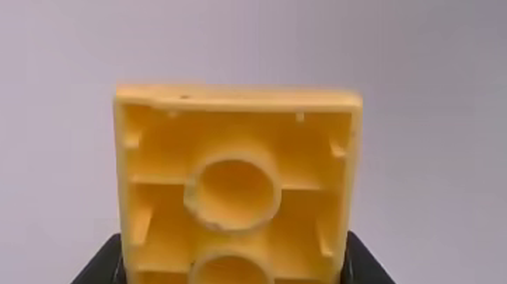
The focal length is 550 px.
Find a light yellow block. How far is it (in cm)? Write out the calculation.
Position in the image: (235, 174)
Opposite edges: (122, 224), (345, 234)
Apparent span = √((345 - 122)² + (234 - 224)²) = 223 px
True span ≈ 3.1 cm
Depth = focal length · true span / apparent span = 550 · 3.1 / 223 = 7.6 cm
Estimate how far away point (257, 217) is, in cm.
7.4
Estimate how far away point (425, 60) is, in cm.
32.9
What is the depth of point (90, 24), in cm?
33.5
